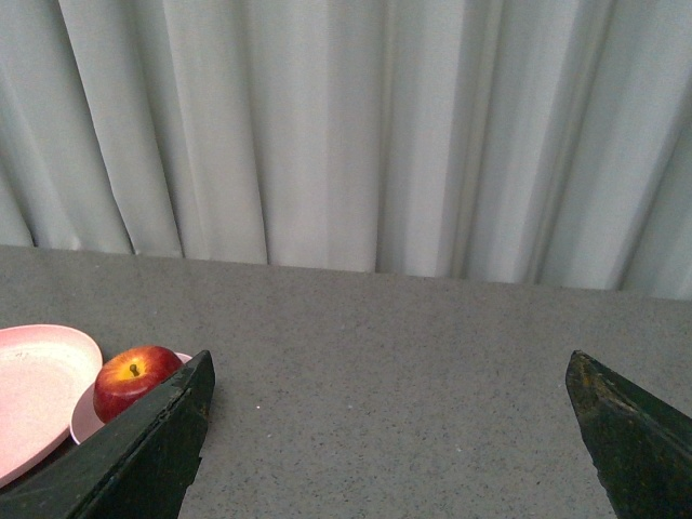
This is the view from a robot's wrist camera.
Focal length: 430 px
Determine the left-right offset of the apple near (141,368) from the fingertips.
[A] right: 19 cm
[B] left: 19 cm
B
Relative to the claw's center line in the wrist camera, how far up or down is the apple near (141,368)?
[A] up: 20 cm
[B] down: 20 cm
B
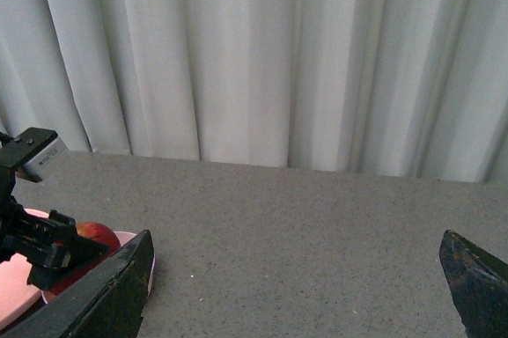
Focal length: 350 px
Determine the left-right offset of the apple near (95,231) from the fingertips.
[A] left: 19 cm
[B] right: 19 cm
A
